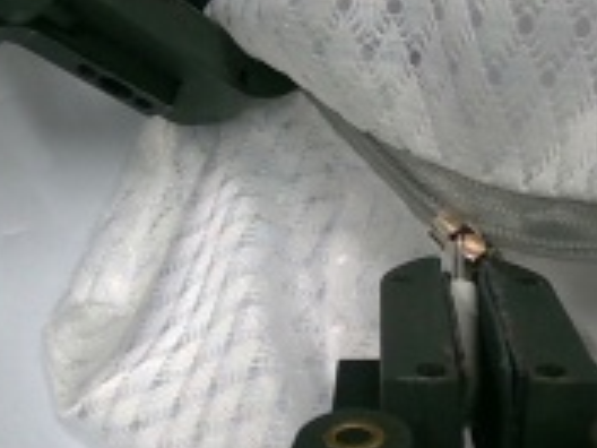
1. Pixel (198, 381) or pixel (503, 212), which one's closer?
Going with pixel (503, 212).
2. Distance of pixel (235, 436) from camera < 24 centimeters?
Yes.
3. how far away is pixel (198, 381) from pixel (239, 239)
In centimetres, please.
~2.7 centimeters
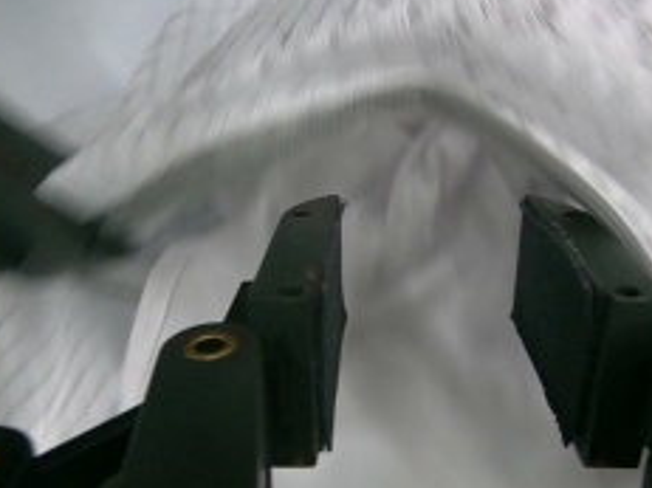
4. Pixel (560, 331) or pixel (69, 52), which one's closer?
Going with pixel (560, 331).
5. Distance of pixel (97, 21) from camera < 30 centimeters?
Yes.
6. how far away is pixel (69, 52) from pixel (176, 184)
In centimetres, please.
~7.6 centimeters
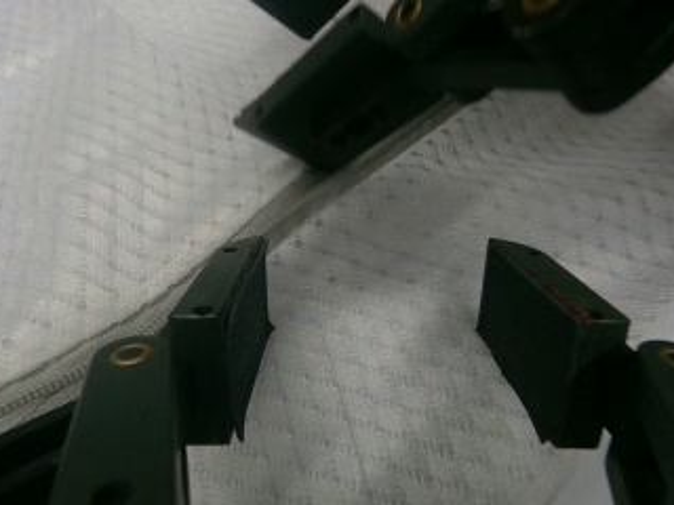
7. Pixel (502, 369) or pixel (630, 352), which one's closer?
Going with pixel (630, 352).
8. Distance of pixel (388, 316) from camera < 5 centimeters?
No.
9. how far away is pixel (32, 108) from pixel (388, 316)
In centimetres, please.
~12.8 centimeters
